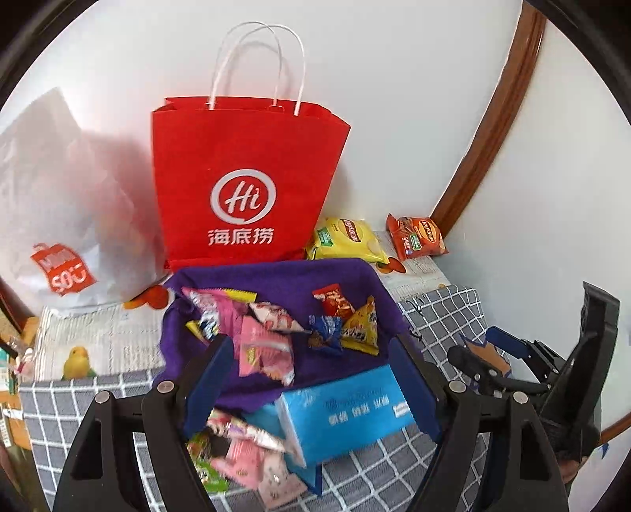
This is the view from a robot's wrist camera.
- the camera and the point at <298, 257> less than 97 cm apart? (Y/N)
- Y.
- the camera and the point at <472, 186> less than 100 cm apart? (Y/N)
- Y.
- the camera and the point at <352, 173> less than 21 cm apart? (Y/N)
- N.
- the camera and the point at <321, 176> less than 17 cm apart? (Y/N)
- N.
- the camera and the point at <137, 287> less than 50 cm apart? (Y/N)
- Y.
